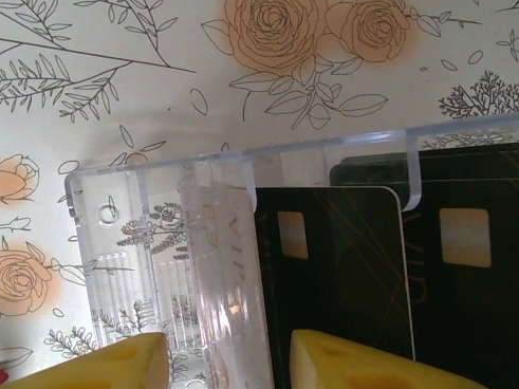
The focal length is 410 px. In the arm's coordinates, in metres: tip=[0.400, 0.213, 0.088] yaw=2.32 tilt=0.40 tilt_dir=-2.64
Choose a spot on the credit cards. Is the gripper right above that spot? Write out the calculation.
Credit cards: at (337, 269)
Spot straight below the gripper: (208, 273)
Gap right in the image: about 0.023 m
Gap up in the image: about 0.019 m
Image right, in the arm's axes = (cos(yaw), sin(yaw)) = (cos(2.32), sin(2.32)) = (-0.681, 0.732)
Image up, in the arm's axes = (-sin(yaw), cos(yaw)) = (-0.732, -0.681)
Move = gap right * image right + gap up * image up = 0.023 * (-0.681, 0.732) + 0.019 * (-0.732, -0.681) = (-0.030, 0.004) m
New position = tip + move = (0.400, 0.213) + (-0.030, 0.004) = (0.370, 0.217) m
Length of the move = sqrt((-0.030)^2 + 0.004^2) = 0.030 m
Lined up (within 0.02 m)? 0.030 >= 0.02, so no
